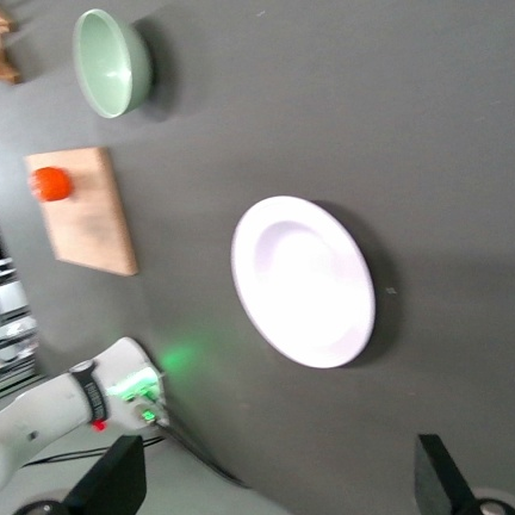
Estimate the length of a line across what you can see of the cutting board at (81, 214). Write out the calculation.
True size ≈ 24.0 cm
Edge pixels: (65, 151), (96, 268)
Size in pixels = √((96 − 65)² + (268 − 151)²) = 121 px
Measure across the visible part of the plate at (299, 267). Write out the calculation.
True size ≈ 21.5 cm
Edge pixels: (262, 200), (343, 362)
Size in pixels = √((343 − 262)² + (362 − 200)²) = 181 px
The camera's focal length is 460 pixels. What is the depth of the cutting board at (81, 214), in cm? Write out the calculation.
Depth = focal length × true size ÷ size in pixels = 460 × 24.0 ÷ 121 = 91.2 cm
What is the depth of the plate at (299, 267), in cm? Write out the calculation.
Depth = focal length × true size ÷ size in pixels = 460 × 21.5 ÷ 181 = 54.6 cm
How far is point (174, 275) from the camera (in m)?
0.80
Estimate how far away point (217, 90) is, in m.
0.58
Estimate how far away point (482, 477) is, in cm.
51.8
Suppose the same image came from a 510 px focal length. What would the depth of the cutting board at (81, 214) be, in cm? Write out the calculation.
Depth = focal length × true size ÷ size in pixels = 510 × 24.0 ÷ 121 = 101.2 cm
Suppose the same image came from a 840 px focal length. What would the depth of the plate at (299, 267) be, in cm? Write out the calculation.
Depth = focal length × true size ÷ size in pixels = 840 × 21.5 ÷ 181 = 99.8 cm
